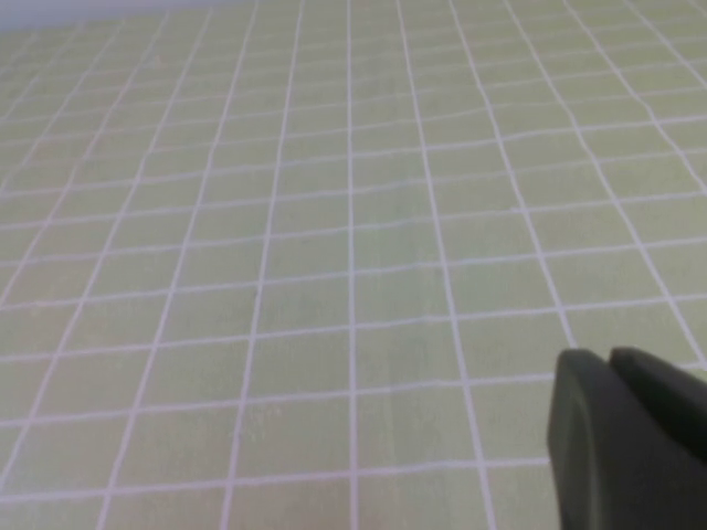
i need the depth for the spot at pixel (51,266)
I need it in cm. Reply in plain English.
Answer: It's roughly 43.0 centimetres from the lens.
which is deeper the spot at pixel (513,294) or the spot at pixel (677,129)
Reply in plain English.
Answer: The spot at pixel (677,129) is farther.
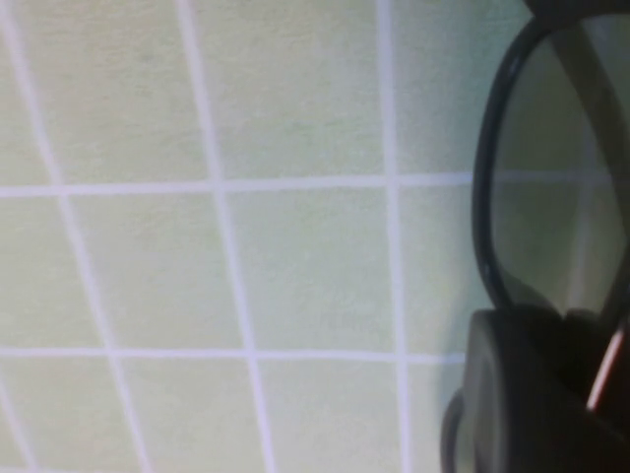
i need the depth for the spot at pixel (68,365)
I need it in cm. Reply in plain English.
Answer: It's roughly 18.7 centimetres from the lens.
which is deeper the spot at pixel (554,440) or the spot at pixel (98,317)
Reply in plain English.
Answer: The spot at pixel (98,317) is farther.
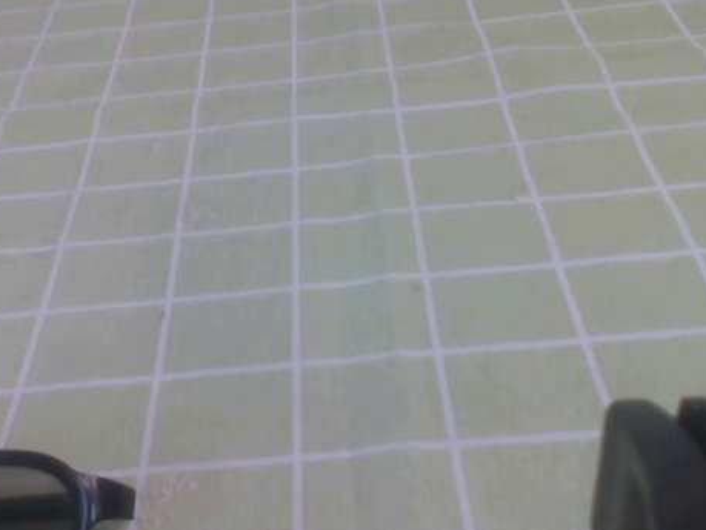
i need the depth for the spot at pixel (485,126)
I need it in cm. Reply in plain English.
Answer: It's roughly 47.6 centimetres from the lens.
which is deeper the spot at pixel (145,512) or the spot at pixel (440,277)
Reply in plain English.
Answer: The spot at pixel (440,277) is farther.
